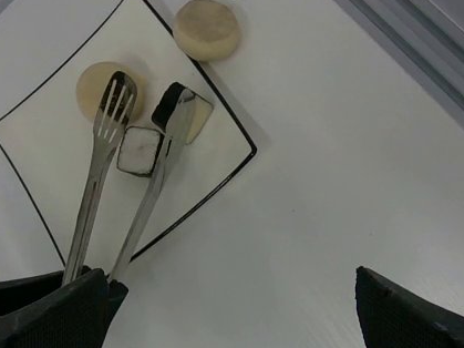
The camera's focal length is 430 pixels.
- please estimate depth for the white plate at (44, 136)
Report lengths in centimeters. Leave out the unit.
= 45.2
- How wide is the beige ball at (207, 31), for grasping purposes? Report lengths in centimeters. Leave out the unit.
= 5.8
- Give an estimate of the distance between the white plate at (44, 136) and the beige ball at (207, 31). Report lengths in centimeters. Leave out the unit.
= 20.7
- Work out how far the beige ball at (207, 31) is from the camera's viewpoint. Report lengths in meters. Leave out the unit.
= 0.374
